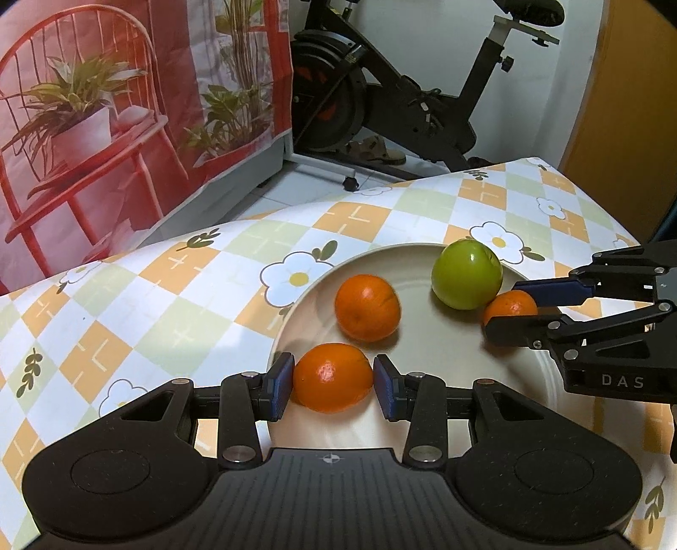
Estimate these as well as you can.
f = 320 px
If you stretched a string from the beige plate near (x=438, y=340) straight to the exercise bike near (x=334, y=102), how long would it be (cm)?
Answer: 108.1
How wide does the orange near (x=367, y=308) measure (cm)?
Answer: 3.7
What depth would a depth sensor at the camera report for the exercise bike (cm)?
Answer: 101.3
